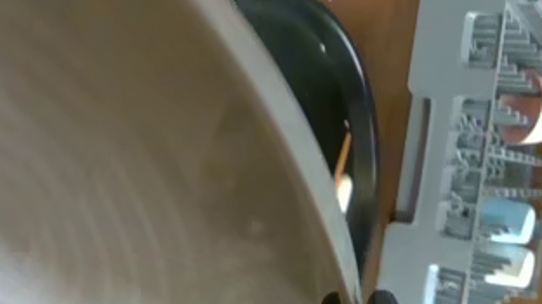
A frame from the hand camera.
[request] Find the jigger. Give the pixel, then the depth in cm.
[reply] The camera can't see the jigger from here.
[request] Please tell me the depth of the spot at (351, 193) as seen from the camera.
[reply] Maybe 55.5 centimeters.
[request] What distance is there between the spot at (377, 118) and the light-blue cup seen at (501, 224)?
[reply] Around 33.5 centimeters, point to point.
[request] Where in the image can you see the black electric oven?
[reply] I don't see any black electric oven in this image.
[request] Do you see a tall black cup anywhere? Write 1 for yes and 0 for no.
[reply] 0
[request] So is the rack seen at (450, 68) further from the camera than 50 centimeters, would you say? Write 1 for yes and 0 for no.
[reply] 1
